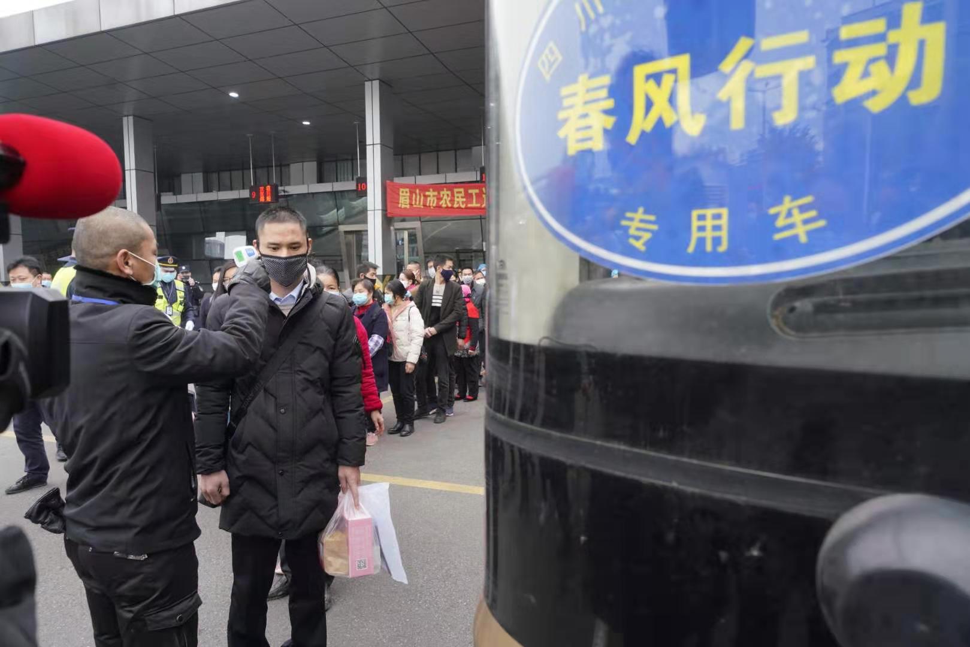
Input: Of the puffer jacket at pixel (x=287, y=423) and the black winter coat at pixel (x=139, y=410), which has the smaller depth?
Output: the black winter coat
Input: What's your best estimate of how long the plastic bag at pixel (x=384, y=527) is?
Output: 0.4 m
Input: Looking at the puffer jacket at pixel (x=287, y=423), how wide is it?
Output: 0.6 m
